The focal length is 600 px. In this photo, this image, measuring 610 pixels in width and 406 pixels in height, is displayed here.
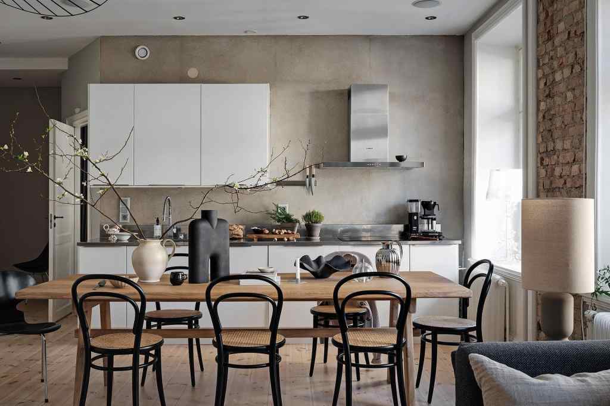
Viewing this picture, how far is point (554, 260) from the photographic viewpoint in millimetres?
2461

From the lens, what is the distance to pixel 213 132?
5.51 metres

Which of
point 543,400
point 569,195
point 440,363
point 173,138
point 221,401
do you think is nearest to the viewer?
point 543,400

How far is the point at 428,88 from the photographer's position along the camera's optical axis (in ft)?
19.3

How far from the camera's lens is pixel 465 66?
5812 millimetres

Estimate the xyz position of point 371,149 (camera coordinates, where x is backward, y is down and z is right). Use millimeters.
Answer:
(-5660, -502, 628)

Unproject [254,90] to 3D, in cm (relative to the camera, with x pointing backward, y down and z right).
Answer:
(-551, -104, -47)

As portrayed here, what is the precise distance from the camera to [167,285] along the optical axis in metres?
3.43

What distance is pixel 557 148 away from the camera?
392 centimetres

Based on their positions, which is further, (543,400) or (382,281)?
(382,281)

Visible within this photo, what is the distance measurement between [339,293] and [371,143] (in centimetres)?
270

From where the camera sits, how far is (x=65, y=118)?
22.6 ft

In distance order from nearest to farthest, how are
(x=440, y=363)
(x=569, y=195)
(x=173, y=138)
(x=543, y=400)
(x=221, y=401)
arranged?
(x=543, y=400)
(x=221, y=401)
(x=569, y=195)
(x=440, y=363)
(x=173, y=138)

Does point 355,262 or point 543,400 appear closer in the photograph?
point 543,400

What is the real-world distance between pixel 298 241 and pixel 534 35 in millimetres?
2540

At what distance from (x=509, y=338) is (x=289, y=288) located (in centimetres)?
223

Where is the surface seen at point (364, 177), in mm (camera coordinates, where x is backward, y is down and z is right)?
(-5898, -252, 590)

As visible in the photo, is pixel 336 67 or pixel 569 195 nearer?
pixel 569 195

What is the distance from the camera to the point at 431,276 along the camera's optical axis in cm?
381

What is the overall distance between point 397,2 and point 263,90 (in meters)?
1.43

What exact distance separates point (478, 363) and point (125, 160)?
169 inches

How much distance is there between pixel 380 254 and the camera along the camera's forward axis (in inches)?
142

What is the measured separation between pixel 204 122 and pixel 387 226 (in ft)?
6.61
